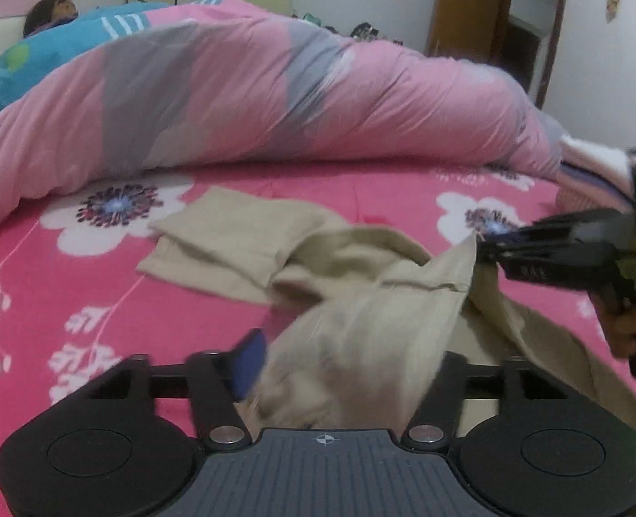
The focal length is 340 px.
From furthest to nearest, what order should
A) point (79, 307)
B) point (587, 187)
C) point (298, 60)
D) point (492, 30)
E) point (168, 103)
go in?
point (492, 30) → point (587, 187) → point (298, 60) → point (168, 103) → point (79, 307)

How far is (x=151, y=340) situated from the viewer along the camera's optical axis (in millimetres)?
244

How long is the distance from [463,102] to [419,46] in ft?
6.18

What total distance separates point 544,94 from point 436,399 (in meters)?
2.32

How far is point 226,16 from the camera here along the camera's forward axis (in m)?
0.44

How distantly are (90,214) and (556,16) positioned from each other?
248.3 cm

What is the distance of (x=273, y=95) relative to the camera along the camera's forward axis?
1.485ft

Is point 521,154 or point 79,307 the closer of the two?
point 79,307

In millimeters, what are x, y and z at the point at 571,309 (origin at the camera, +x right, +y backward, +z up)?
(337, -353, -68)

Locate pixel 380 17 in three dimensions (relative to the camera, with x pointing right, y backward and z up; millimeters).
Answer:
(418, -1844, 1653)

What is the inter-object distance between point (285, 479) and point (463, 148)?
0.74 meters

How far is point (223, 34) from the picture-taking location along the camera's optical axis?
1.201 feet

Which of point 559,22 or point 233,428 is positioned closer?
point 233,428

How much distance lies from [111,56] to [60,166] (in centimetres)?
16.0

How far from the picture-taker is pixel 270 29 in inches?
16.27

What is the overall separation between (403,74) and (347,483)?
2.055ft

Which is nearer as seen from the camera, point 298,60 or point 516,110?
point 298,60

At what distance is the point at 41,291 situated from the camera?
25.7cm

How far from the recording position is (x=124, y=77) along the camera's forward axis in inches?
13.01

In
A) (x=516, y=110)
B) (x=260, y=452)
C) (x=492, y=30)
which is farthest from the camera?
(x=492, y=30)

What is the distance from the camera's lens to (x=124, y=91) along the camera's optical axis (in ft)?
1.12

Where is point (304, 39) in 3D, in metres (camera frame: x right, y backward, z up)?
(-0.023, -0.456, 0.350)

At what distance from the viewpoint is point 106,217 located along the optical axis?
0.39 metres
